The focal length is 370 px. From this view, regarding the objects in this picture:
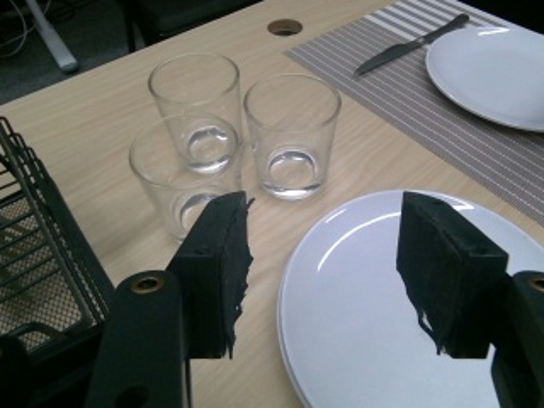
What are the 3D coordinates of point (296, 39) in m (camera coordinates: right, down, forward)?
(0.034, -0.221, 0.493)

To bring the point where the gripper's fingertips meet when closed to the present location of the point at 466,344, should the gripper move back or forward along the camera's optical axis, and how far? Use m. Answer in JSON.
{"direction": "back", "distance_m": 0.037}

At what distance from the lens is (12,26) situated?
71.46 inches

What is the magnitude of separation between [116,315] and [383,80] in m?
0.433

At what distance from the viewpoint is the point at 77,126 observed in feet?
1.320

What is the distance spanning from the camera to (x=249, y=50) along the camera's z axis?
481 millimetres

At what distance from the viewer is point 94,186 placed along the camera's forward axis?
0.348 meters

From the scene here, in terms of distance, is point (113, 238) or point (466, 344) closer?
point (466, 344)

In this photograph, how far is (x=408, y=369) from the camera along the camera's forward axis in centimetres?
23.2

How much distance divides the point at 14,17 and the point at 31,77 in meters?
0.541

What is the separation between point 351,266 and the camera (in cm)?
27.6

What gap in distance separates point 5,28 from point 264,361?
86.86 inches

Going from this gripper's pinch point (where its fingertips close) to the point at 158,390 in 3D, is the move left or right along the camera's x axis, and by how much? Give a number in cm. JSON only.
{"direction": "left", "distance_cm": 3.2}

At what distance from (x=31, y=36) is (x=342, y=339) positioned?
213.0cm

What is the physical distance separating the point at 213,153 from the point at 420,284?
23.0 centimetres

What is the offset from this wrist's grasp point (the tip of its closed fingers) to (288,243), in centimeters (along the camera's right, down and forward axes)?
(-0.3, 2.6, 18.9)

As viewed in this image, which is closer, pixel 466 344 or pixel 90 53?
pixel 466 344

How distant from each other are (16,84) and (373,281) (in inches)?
70.40

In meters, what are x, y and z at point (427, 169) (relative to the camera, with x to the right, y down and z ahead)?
(0.149, -0.033, 0.344)

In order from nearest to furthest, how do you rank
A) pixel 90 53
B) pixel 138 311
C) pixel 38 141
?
pixel 138 311, pixel 38 141, pixel 90 53

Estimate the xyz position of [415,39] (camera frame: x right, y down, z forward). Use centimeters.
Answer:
(19.3, -22.0, 48.1)

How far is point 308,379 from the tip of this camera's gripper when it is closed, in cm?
14.7

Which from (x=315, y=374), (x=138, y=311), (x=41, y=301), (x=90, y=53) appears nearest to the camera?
(x=138, y=311)

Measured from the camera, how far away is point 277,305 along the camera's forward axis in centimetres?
24.8

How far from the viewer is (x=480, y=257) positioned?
6.9 cm

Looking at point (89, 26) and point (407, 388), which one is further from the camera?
point (89, 26)

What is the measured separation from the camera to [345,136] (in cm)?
37.4
